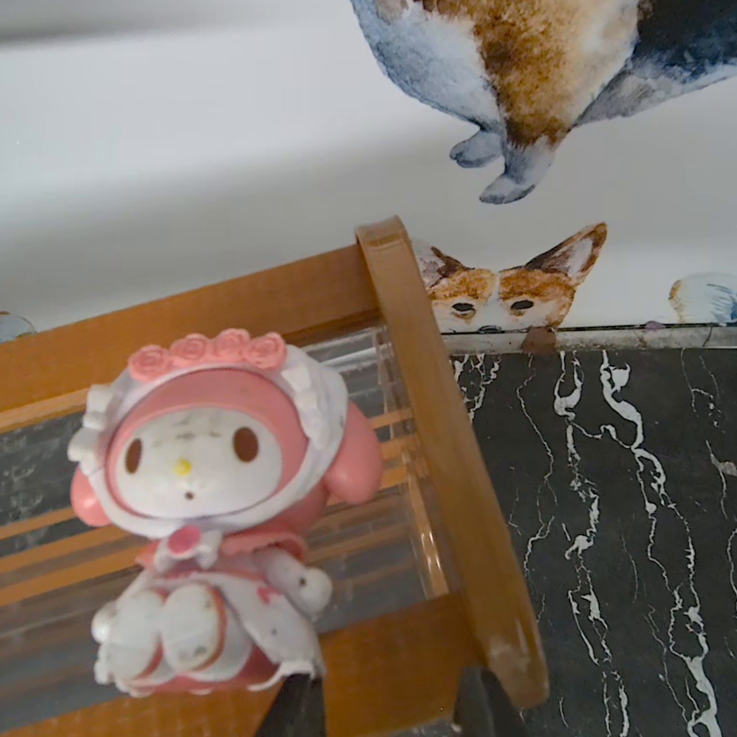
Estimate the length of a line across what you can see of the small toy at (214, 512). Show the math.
Actual size ~ 4.6 cm
Opposite edges: (116, 526), (377, 490)
Size in the image = sqrt((377 - 116)**2 + (526 - 490)**2) = 263 px
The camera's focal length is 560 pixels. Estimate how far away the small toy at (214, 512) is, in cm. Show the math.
Depth = focal length * actual size / size in the image = 560 * 4.6 / 263 = 9.8 cm
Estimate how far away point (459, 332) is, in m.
0.474
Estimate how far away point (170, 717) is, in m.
0.110
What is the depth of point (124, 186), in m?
0.346
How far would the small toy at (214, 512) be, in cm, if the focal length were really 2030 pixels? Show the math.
Depth = focal length * actual size / size in the image = 2030 * 4.6 / 263 = 35.5 cm
